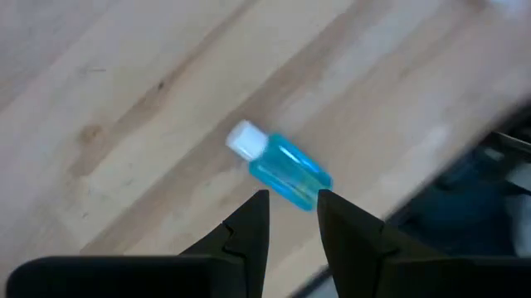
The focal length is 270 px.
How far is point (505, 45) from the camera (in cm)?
21.6
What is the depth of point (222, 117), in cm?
19.0
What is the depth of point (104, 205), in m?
0.20
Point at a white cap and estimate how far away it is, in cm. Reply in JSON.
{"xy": [246, 141], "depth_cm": 18.8}
